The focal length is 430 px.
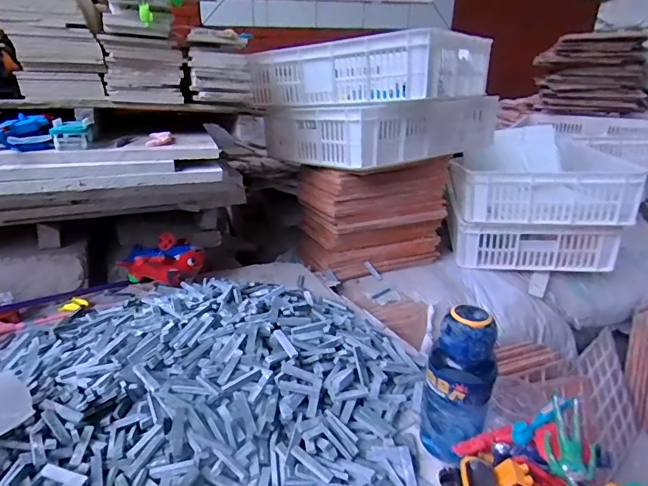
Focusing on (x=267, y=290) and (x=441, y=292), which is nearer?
(x=267, y=290)

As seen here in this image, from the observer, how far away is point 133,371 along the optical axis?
0.694 meters

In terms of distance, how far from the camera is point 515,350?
1131 mm

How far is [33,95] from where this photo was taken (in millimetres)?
816

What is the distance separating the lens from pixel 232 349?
0.723 metres

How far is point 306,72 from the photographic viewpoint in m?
1.032

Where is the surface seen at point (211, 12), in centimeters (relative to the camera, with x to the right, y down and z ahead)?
(-56.8, -116.2, 214.8)

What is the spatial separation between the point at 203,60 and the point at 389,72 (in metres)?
0.384

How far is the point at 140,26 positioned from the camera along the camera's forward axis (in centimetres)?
79.6

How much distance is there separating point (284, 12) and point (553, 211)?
1706mm

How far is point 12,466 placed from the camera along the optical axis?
1.845ft

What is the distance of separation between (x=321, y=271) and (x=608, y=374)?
3.003ft

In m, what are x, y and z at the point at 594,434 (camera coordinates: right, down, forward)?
(0.714, 0.508, 1.189)

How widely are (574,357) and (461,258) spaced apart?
1.336 feet

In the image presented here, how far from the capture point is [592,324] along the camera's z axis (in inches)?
54.03

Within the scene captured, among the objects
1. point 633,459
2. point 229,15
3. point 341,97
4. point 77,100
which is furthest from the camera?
point 229,15

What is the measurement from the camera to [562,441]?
52.3cm

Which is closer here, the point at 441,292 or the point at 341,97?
the point at 341,97

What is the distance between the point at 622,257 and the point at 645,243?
23.7 cm

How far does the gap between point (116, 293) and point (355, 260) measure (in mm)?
626

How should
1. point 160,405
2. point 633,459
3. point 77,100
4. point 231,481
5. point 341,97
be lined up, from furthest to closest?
1. point 633,459
2. point 341,97
3. point 77,100
4. point 160,405
5. point 231,481

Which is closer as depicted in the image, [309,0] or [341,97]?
[341,97]

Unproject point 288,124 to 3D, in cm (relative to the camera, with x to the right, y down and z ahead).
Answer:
(-9.4, -31.0, 112.3)
